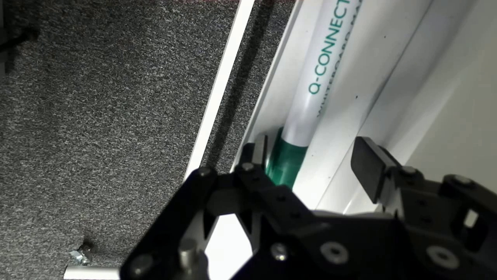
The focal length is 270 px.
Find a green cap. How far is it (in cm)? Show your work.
Position in the image: (287, 156)
Edges: (271, 153), (301, 163)
Apparent span = sqrt((301 - 271)^2 + (163 - 153)^2) = 32 px
True span ≈ 2.0 cm
Depth = focal length * true span / apparent span = 270 * 2.0 / 32 = 16.9 cm
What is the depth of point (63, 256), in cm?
95.9
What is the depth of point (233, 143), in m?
0.915
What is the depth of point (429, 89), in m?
0.152
